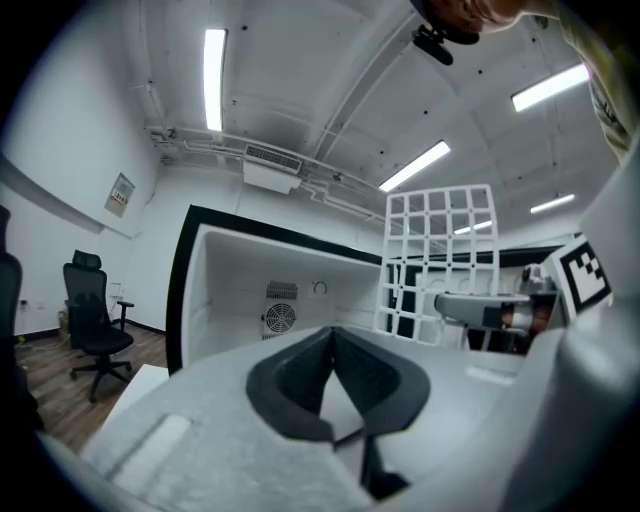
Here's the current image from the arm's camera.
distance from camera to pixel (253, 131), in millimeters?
approximately 1967 mm
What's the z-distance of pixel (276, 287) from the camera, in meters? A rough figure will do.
approximately 0.40 m
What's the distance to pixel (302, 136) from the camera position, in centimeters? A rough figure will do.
approximately 210 cm
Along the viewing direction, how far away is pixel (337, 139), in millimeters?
approximately 2033 mm
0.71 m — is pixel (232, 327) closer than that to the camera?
yep
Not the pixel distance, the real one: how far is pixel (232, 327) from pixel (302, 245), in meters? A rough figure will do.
approximately 0.29 m
